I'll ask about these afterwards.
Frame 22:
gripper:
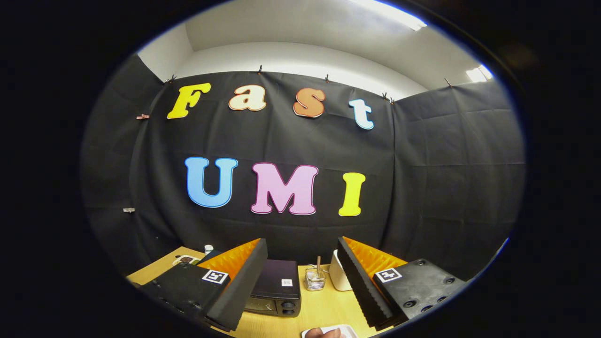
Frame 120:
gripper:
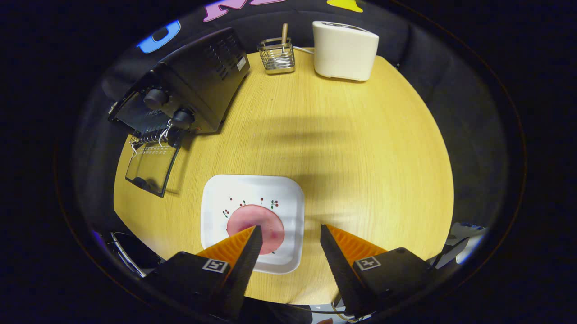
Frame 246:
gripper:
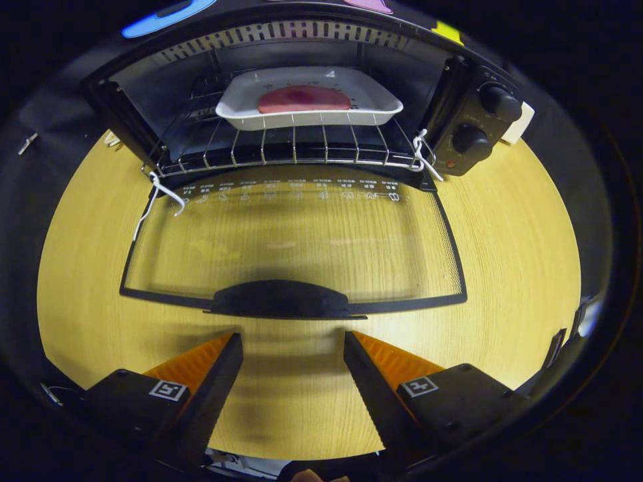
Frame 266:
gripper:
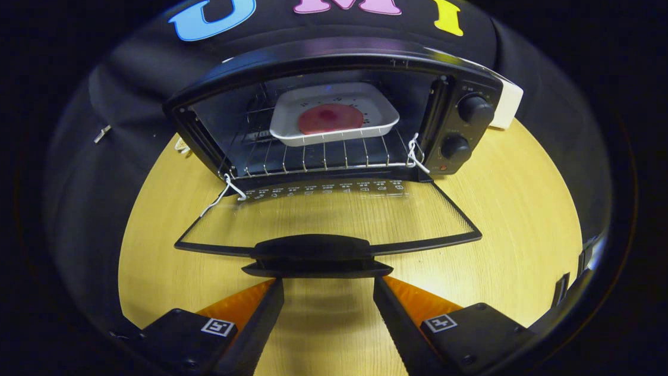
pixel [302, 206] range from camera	0.251 m
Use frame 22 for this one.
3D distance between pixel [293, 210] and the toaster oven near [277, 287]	0.539 m
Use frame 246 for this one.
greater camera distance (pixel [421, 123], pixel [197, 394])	pixel [421, 123]
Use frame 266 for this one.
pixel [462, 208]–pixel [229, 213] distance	0.337 m
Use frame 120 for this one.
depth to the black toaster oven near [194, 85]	0.141 m
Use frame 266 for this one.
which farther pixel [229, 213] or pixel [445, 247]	pixel [229, 213]
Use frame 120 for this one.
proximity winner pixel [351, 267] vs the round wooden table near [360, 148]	pixel [351, 267]
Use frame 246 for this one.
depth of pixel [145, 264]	0.174 m
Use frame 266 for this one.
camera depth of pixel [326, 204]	0.250 m
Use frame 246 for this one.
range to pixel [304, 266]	0.184 m
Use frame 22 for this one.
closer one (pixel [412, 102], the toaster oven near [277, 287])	the toaster oven near [277, 287]
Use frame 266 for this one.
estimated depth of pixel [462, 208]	0.233 m
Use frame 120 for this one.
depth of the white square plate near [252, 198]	0.203 m
